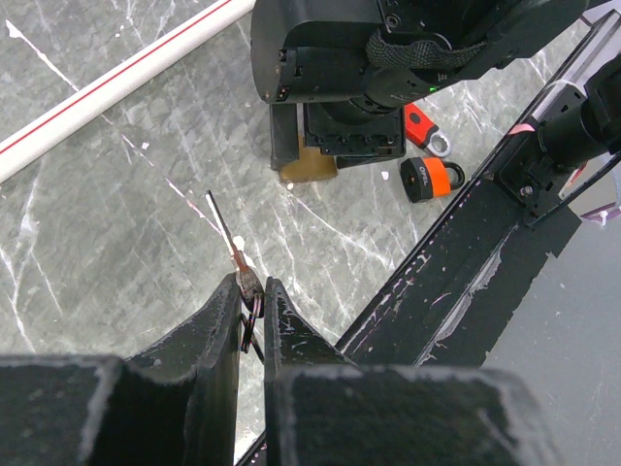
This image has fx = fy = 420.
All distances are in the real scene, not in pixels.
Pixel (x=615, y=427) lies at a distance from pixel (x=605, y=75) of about 36 centimeters.
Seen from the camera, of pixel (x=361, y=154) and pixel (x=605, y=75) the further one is pixel (x=605, y=75).
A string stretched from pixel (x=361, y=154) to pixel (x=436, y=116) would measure 20 centimeters.
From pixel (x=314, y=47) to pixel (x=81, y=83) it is 28 centimeters.
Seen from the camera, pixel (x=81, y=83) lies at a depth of 37 centimeters.
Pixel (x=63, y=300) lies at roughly 32 centimeters from the camera.
